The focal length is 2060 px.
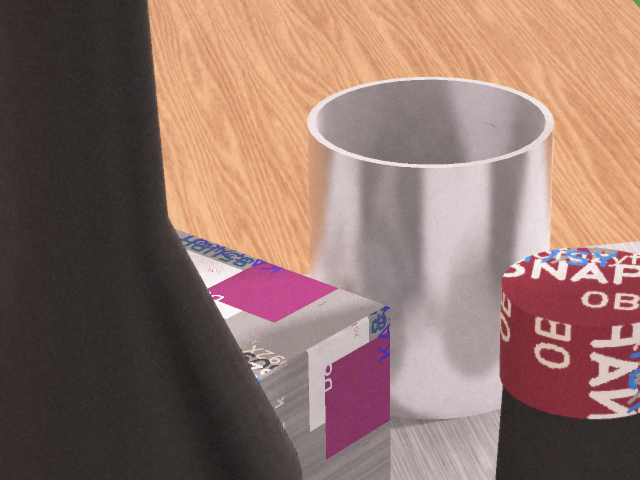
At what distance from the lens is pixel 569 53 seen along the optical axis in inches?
133.93

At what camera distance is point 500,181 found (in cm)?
73.1

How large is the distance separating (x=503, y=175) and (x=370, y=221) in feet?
0.17

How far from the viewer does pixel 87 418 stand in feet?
1.12

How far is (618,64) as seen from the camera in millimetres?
3350

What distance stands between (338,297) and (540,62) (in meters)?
2.77

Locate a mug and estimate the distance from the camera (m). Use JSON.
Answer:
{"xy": [431, 223], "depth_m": 0.731}

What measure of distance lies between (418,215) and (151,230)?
0.39 metres

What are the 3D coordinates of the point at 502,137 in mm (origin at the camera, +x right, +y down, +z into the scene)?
(71, -40, 799)

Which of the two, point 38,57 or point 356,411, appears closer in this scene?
point 38,57

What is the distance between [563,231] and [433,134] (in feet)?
6.48

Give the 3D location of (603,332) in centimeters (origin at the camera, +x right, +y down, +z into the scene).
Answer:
(4.6, 1.5, 33.1)

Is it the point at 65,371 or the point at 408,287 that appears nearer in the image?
the point at 65,371

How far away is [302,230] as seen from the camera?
2.78 m

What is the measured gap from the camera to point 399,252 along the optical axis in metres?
0.74

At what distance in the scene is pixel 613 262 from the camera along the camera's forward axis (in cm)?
35.2

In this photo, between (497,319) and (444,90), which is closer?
(497,319)

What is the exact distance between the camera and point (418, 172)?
72.3cm
